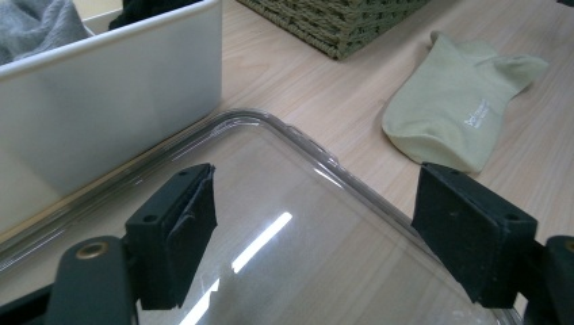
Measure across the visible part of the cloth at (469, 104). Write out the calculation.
Real size ≈ 7.7 cm
Opposite edges: (415, 71), (501, 124)
Size in the image = √((501 − 415)² + (124 − 71)²) = 101 px
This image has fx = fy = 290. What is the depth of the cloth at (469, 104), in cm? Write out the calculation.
Distance from the camera = focal length × real size ÷ size in the image = 290 × 7.7 ÷ 101 = 22.1 cm
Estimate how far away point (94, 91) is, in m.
0.12
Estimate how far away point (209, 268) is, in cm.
13.7
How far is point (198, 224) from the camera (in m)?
0.09
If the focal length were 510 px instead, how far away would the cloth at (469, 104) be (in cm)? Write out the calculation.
Distance from the camera = focal length × real size ÷ size in the image = 510 × 7.7 ÷ 101 = 38.9 cm
